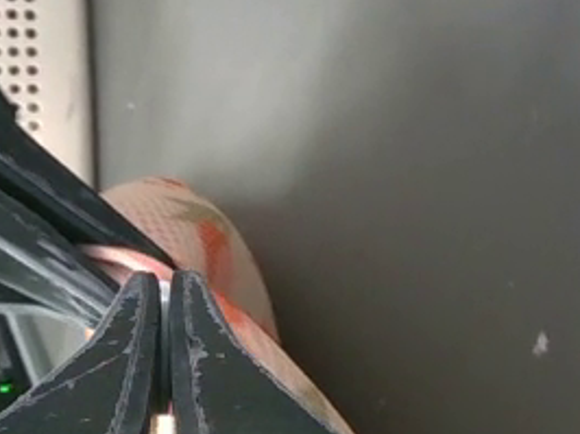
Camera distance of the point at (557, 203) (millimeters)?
225

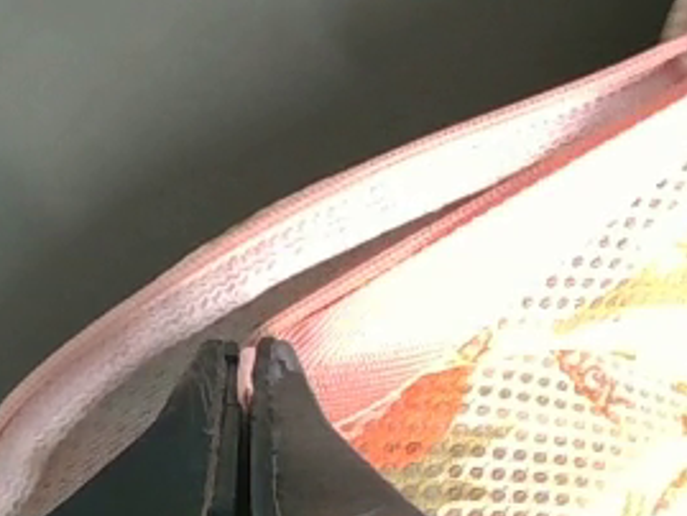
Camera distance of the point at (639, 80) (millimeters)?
158

